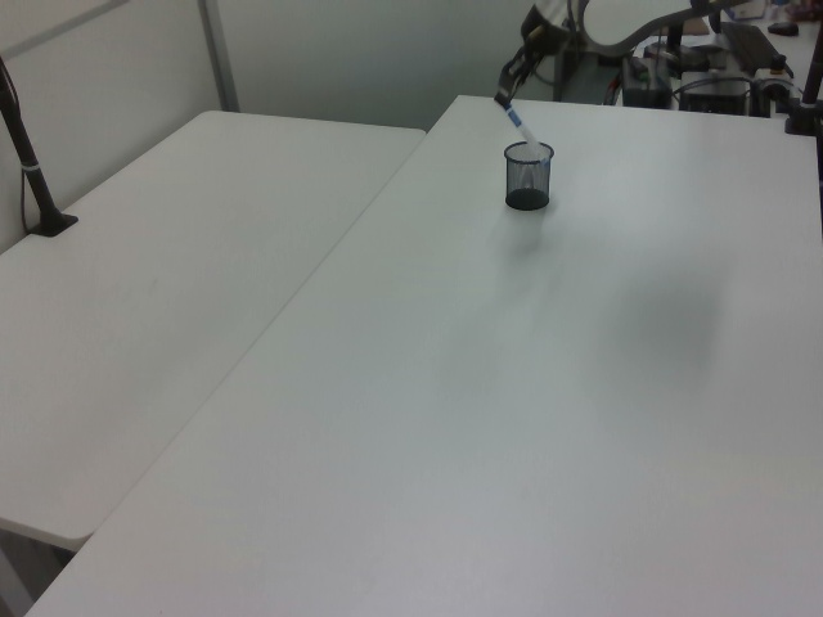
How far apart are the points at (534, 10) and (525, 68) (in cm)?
8.9
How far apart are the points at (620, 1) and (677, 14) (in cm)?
7.1
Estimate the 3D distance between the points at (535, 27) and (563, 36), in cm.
4.4
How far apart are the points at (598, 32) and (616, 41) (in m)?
0.026
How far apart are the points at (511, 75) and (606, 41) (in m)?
0.213
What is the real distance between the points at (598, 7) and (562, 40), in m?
0.174
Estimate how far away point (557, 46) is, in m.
1.176
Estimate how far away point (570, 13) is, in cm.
111.7
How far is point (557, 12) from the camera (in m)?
1.122
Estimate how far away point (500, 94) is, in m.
1.281
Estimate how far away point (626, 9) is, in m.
0.978
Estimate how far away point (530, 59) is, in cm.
119.7
